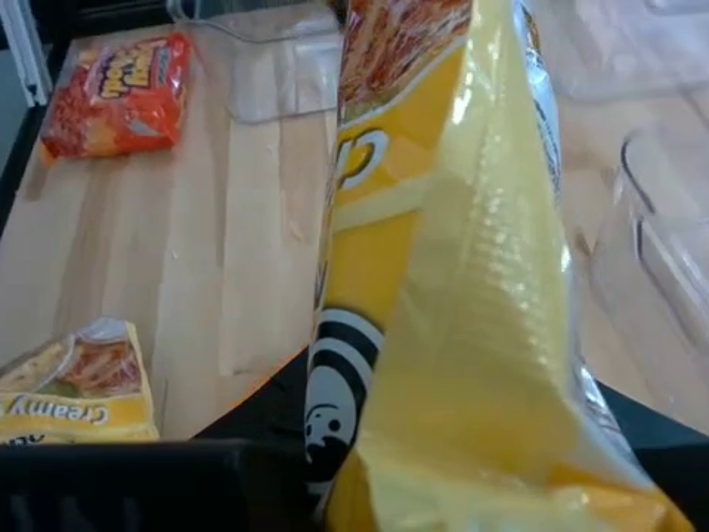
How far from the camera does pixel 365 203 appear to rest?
7.0cm

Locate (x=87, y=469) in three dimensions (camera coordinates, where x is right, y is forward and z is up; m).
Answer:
(-0.019, 0.036, -0.015)

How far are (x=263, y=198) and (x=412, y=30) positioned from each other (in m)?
0.32

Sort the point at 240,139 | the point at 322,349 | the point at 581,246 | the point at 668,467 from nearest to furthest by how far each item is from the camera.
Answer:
the point at 668,467
the point at 322,349
the point at 581,246
the point at 240,139

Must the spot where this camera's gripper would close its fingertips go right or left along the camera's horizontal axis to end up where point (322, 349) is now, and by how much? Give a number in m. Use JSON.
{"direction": "left", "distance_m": 0.021}

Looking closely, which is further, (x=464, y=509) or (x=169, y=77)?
(x=169, y=77)

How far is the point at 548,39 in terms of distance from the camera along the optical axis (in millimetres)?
448

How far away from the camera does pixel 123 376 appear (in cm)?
26.7

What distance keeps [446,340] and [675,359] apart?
0.939 feet

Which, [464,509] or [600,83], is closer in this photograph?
[464,509]

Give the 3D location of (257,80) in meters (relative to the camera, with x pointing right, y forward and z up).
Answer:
(-0.089, 0.455, 0.172)

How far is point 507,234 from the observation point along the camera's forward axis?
0.06m

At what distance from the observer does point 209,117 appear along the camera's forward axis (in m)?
0.45

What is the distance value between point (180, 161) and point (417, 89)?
15.23 inches

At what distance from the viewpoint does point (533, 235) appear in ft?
0.20

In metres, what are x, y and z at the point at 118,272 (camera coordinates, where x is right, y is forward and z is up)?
(-0.172, 0.365, -0.005)

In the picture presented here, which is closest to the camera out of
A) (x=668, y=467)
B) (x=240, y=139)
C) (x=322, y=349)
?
(x=668, y=467)

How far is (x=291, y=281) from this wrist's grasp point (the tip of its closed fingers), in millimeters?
240

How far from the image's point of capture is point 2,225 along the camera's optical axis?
406mm

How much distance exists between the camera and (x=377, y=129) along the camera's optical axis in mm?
74

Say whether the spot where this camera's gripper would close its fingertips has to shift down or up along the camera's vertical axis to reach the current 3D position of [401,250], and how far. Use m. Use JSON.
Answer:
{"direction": "up", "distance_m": 0.021}

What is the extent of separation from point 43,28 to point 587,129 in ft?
1.77

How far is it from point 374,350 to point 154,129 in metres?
0.41

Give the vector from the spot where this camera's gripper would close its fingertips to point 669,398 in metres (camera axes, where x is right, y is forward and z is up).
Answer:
(0.164, 0.156, -0.056)

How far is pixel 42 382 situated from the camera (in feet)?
0.83

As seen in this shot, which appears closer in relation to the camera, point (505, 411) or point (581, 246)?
point (505, 411)

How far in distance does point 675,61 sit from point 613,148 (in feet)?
0.42
